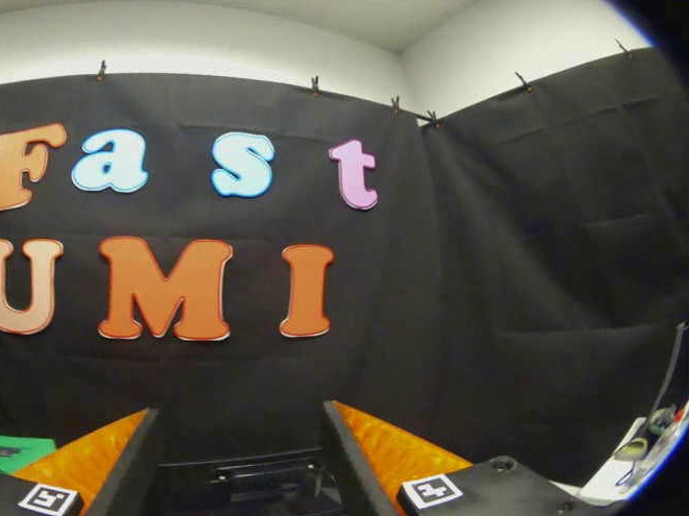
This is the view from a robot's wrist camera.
Input: Where along the depth axis is pixel 376,187, counting from the camera?
[a] 564 millimetres
[b] 1260 millimetres
[c] 843 millimetres
[d] 377 millimetres
Output: [b]
Input: What depth does the camera see pixel 389,239 at?
[a] 2357 millimetres
[b] 657 millimetres
[c] 347 millimetres
[d] 1244 millimetres
Output: [d]
Input: Taking depth into account, what's the distance between pixel 402,386 and pixel 389,239?
[a] 312 millimetres
[b] 613 millimetres
Output: [b]
Input: Less than 900 millimetres from the camera: is that where pixel 402,386 is?
[a] Yes
[b] No
Output: [b]
Input: How far is pixel 239,300 from me, looking through this camera?
[a] 969 millimetres
[b] 1873 millimetres
Output: [a]
Input: From where this photo was taken, how far away is pixel 367,274?
[a] 1179 millimetres
[b] 2463 millimetres
[c] 5145 millimetres
[d] 565 millimetres
Output: [a]
